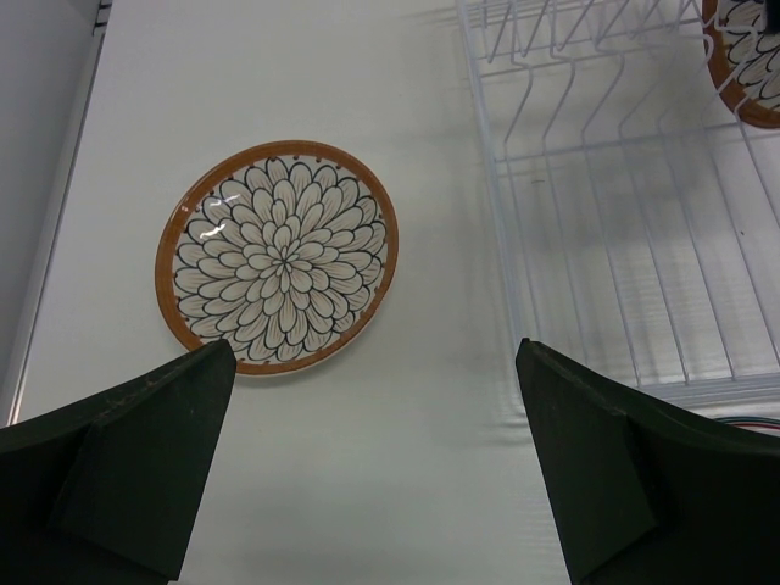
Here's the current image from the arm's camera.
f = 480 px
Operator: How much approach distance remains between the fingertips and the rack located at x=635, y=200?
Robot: 22 centimeters
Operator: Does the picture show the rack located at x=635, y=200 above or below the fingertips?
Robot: above
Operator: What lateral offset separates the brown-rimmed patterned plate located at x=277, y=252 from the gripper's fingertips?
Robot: left 9 centimeters
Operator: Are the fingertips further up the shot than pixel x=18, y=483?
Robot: yes
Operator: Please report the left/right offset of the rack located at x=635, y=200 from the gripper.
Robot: right 20 centimeters
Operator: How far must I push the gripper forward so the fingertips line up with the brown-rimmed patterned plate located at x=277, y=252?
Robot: 21 centimeters
